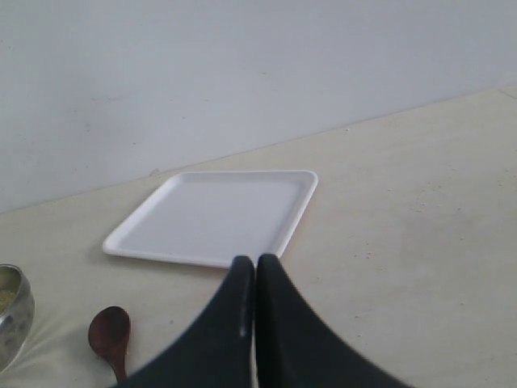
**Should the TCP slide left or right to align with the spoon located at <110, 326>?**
left

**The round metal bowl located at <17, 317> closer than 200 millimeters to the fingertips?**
no

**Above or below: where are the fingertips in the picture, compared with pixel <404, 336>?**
above

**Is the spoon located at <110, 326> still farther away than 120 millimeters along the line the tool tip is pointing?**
yes

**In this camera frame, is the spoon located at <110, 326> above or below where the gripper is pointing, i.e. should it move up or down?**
down

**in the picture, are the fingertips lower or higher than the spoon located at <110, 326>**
higher

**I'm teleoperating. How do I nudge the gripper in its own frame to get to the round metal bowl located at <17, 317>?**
left 232 millimeters, down 195 millimeters and forward 224 millimeters

